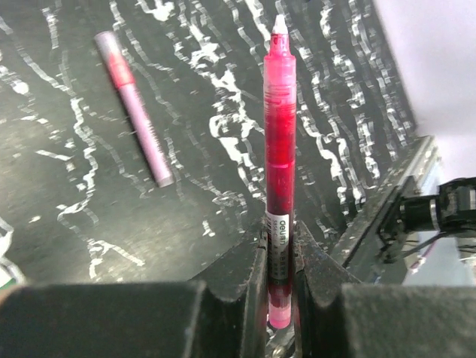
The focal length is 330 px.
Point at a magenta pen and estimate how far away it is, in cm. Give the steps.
Pixel: (106, 39)
Endpoints: (102, 32), (168, 184)
Size in pixels = √((168 − 102)² + (184 − 32)²) = 166 px
Real size ≈ 12.2 cm
Distance from the camera = focal length × real size / size in pixels = 330 × 12.2 / 166 = 24.3 cm
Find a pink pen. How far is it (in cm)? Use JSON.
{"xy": [278, 59], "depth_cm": 8.9}
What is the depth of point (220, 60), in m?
0.328
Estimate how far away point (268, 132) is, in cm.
10.0
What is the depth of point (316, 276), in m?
0.080
